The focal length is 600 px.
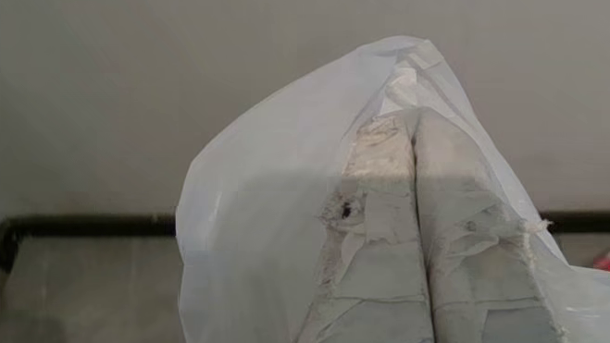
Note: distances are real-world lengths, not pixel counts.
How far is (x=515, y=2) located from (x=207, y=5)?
0.29 meters

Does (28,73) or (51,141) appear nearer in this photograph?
(28,73)

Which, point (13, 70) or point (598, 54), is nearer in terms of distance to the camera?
point (598, 54)

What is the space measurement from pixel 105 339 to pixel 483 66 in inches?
24.04

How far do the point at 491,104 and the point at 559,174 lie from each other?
0.17 meters

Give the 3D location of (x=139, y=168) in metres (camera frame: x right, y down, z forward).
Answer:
(-0.217, -0.003, 0.810)

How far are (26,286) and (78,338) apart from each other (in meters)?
0.13

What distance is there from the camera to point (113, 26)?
2.005 feet

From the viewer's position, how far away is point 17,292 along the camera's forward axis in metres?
0.90

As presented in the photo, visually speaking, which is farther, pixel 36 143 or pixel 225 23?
pixel 36 143

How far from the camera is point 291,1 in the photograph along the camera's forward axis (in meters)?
0.57

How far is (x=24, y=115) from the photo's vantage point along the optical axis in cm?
73.4

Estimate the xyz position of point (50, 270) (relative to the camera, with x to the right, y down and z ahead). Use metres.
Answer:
(-0.374, 0.147, 0.914)

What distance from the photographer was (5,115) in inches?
29.00

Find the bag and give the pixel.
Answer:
(255, 244)

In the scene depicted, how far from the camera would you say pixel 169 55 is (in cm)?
63.8

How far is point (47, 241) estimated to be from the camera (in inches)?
37.22

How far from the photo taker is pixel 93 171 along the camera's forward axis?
822 millimetres
